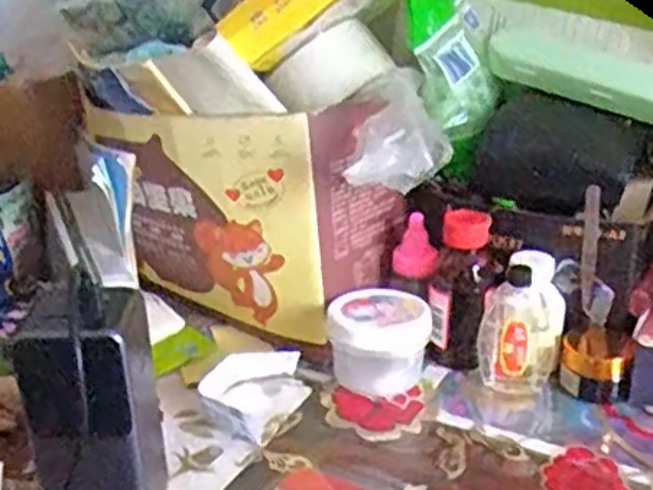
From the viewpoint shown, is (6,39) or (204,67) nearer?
(204,67)

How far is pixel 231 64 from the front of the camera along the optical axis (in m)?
0.490

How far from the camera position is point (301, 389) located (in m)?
0.555

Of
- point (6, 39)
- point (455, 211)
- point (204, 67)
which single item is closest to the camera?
point (204, 67)

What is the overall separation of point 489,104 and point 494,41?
4.7 centimetres

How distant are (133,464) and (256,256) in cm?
19.2

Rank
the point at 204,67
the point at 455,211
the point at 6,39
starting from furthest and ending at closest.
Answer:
the point at 6,39, the point at 455,211, the point at 204,67

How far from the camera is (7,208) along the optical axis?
0.634m

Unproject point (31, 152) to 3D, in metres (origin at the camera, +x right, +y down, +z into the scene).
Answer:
(-0.233, -0.073, 0.656)

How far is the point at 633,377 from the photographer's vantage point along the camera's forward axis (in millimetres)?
522

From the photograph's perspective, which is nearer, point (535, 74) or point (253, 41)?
point (253, 41)

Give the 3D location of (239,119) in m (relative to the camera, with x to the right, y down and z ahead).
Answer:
(-0.054, -0.078, 0.518)

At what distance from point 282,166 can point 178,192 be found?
81 mm

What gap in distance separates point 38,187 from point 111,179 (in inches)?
5.45

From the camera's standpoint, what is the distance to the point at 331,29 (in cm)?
54.2

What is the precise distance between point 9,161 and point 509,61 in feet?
1.254

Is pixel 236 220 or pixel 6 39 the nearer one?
pixel 236 220

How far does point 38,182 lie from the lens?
2.170 feet

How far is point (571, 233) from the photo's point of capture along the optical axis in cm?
54.0

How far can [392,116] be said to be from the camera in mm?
478

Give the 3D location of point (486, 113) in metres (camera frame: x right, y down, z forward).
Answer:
(0.110, -0.091, 0.577)

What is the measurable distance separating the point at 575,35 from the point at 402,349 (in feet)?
0.827

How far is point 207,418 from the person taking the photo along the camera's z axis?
1.725 ft
